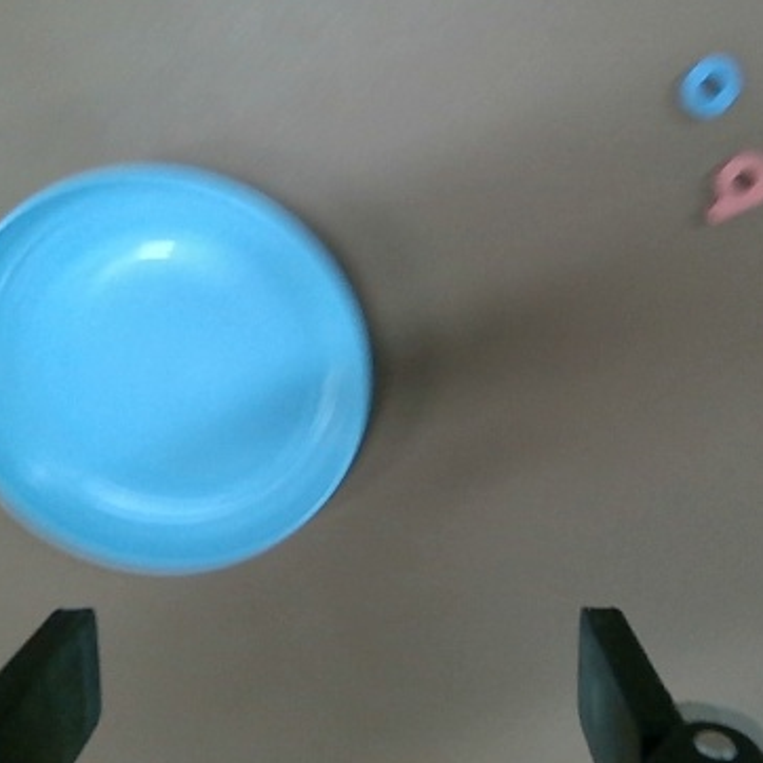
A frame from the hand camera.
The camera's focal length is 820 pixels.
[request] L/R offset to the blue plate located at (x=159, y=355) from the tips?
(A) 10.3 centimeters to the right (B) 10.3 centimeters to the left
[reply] (B) 10.3 centimeters to the left
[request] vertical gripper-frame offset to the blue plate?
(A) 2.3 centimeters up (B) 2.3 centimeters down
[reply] (A) 2.3 centimeters up
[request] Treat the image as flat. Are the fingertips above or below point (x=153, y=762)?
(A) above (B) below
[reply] (A) above
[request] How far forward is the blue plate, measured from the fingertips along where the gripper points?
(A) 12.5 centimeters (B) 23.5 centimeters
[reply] (B) 23.5 centimeters
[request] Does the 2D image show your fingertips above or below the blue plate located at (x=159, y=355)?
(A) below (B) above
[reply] (A) below
